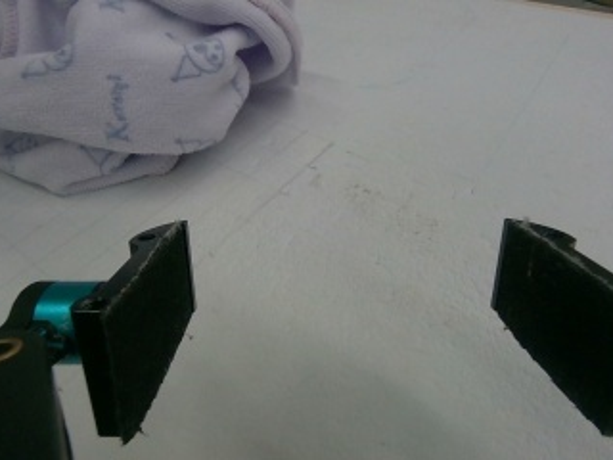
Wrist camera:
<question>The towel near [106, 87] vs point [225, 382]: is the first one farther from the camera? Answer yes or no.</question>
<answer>Yes</answer>
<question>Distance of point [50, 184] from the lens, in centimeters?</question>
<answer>Measured from the camera, point [50, 184] is 21.0 centimeters away.</answer>
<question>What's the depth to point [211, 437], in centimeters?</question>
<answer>From the lens, point [211, 437] is about 12.7 centimeters away.</answer>
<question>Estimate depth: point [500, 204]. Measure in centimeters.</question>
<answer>Relative to the camera, point [500, 204] sits at a depth of 19.2 centimeters.</answer>
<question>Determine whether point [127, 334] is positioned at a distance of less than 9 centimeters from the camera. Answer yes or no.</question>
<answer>Yes</answer>
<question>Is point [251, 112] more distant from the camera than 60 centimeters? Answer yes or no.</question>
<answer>No</answer>
